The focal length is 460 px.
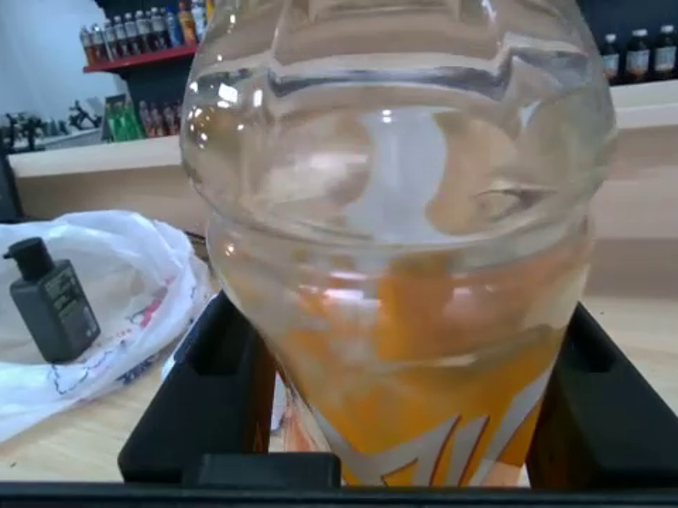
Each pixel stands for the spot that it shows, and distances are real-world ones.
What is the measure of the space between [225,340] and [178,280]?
1.655ft

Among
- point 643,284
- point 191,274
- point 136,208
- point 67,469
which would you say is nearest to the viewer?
point 67,469

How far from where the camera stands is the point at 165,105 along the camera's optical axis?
2478 mm

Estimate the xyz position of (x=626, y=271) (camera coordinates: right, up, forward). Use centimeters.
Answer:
(31.8, -1.9, 49.6)

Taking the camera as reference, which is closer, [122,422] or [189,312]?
[122,422]

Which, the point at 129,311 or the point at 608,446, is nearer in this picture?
the point at 608,446

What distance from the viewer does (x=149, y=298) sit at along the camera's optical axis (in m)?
0.625

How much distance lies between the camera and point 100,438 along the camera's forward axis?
0.407 m

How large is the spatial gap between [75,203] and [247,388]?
95.7cm

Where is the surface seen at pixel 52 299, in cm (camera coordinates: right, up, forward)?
(-31.0, -5.0, 50.5)

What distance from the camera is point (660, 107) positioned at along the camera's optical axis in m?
0.385

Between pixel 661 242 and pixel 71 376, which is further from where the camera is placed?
pixel 661 242

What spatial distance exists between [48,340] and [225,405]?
1.765 ft

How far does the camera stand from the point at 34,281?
19.49 inches

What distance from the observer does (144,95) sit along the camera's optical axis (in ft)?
8.212

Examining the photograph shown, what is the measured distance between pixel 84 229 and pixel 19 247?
0.347 ft

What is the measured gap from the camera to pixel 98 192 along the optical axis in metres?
0.858

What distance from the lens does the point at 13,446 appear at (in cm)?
41.4

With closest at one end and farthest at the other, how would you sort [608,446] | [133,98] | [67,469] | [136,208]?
[608,446] < [67,469] < [136,208] < [133,98]

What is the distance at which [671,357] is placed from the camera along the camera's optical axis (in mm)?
376

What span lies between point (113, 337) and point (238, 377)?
55.1 centimetres

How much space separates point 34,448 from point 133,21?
2.225m

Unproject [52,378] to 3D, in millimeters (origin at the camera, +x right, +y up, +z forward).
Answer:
(-281, -123, 457)
